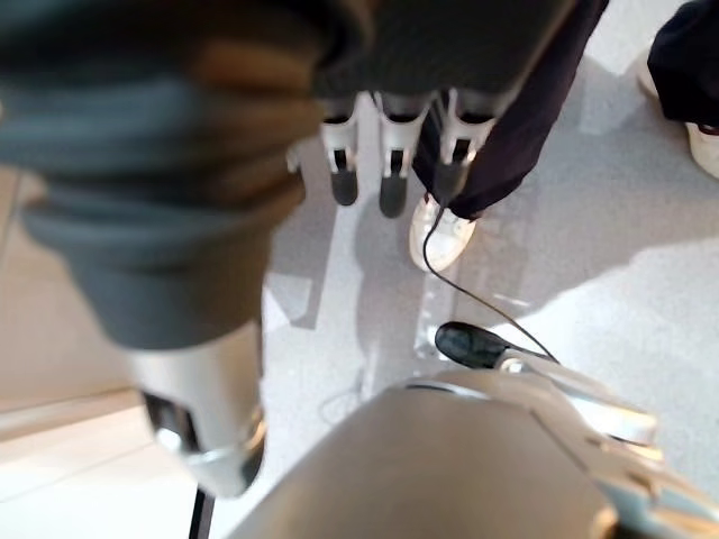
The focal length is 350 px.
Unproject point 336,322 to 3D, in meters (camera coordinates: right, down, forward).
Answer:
(-0.012, 0.068, 0.662)

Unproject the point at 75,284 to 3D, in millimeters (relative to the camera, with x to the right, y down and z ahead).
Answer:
(-45, 0, 60)

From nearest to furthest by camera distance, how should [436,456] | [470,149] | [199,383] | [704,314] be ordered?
[199,383]
[436,456]
[470,149]
[704,314]

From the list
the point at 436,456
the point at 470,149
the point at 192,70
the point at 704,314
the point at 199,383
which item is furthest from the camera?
the point at 704,314

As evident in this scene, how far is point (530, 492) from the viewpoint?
9.3 centimetres

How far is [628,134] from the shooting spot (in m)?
0.572

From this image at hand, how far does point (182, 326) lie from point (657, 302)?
0.704 metres

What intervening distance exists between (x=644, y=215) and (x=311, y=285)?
560 millimetres

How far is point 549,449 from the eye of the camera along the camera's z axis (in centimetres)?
11.4

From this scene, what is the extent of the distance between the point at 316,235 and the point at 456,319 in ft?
1.001

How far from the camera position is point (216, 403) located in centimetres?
7.7

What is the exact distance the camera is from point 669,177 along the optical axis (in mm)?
553

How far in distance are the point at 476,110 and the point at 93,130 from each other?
0.346 ft

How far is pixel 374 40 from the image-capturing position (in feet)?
0.199

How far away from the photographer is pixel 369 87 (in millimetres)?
71

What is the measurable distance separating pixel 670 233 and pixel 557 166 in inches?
7.65

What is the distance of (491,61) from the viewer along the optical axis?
0.069 m

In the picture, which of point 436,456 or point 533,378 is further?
point 533,378

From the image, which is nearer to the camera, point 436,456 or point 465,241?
point 436,456

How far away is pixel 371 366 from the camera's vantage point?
2.082 feet

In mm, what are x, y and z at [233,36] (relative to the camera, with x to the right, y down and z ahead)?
(-13, -30, 43)

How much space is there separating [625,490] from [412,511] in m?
0.061

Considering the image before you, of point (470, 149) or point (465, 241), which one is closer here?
point (470, 149)
